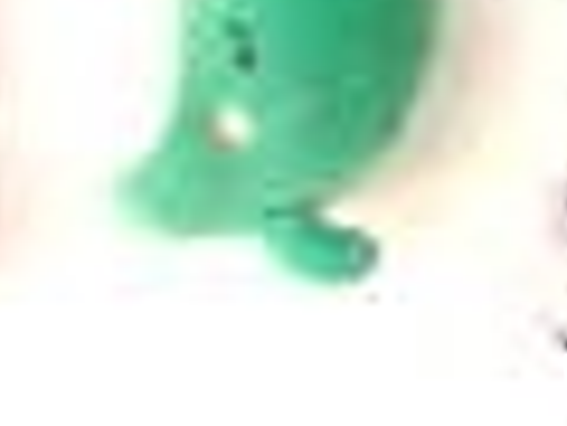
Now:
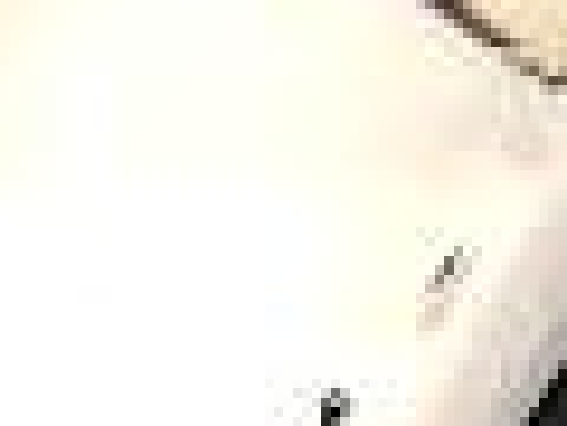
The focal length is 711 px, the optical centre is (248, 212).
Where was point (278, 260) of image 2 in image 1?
[175, 244]
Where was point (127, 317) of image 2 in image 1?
[120, 292]
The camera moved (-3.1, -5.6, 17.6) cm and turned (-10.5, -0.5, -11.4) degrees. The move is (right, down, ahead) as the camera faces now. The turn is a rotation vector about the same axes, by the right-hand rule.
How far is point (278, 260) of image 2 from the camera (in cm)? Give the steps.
In image 1: (175, 244)
Lens distortion: small
With the camera's turn undone = (175, 244) rotated by (10.5, 0.5, 11.4) degrees = (189, 99)
Disparity in y = 99 − 260 = -161 px
Pixels from centre = 99 − 212 = -113 px
Depth = (focal length × move down − pixels from centre × move ahead) / disparity = (711 × (-5.6) − (-113) × 17.6) / (-161) = (-3981.6 − (-1988.8)) / (-161) = -1992.8 / (-161) = 12.4 cm
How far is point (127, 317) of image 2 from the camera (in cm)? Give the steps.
In image 1: (120, 292)
Lens distortion: small
With the camera's turn undone = (120, 292) rotated by (10.5, 0.5, 11.4) degrees = (126, 136)
Disparity in y = 136 − 317 = -181 px
Pixels from centre = 136 − 212 = -76 px
Depth = (focal length × move down − pixels from centre × move ahead) / disparity = (711 × (-5.6) − (-76) × 17.6) / (-181) = (-3981.6 − (-1337.6)) / (-181) = -2644 / (-181) = 14.6 cm
